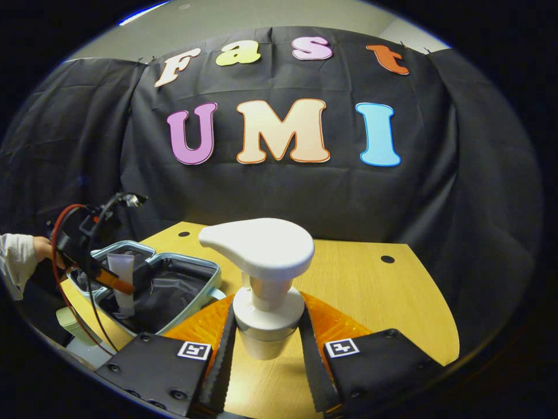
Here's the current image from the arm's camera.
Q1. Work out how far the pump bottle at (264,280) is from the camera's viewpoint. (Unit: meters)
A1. 0.07 meters.

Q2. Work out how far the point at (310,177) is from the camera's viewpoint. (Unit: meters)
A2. 0.72 meters.

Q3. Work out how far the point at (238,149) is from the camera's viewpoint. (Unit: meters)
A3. 0.73 meters.

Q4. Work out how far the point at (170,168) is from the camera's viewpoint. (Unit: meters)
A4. 0.79 meters.

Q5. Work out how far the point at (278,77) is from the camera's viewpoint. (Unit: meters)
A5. 0.64 meters.

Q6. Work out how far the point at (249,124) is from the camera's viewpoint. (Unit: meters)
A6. 0.69 meters.

